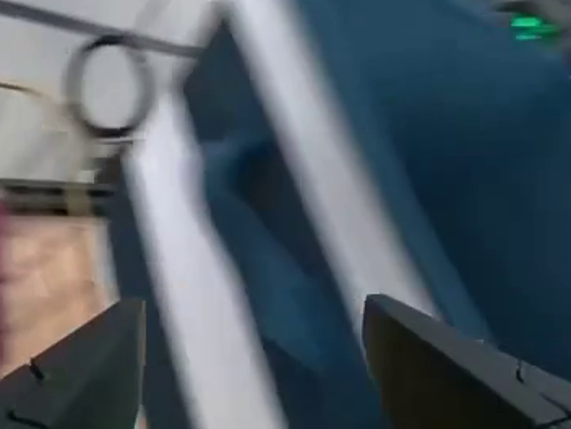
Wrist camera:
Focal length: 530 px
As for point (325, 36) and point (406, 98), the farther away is point (406, 98).
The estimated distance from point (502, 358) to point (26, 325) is 31.6 cm.
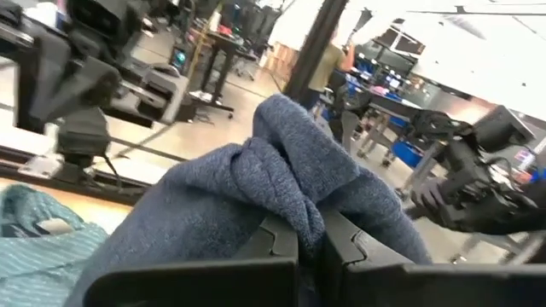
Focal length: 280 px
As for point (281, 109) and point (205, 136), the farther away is point (205, 136).
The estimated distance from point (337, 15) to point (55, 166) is 65.5 cm.
